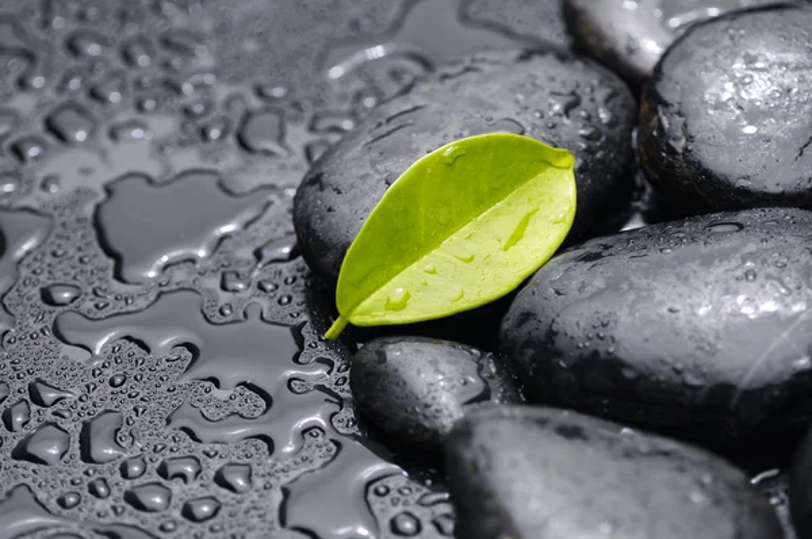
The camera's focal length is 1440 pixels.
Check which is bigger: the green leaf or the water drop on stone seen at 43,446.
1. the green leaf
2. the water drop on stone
1
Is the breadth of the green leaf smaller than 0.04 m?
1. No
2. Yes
2
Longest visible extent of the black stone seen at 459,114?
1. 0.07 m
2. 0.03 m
1
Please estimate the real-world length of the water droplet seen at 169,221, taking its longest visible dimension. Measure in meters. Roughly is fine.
0.04 m.
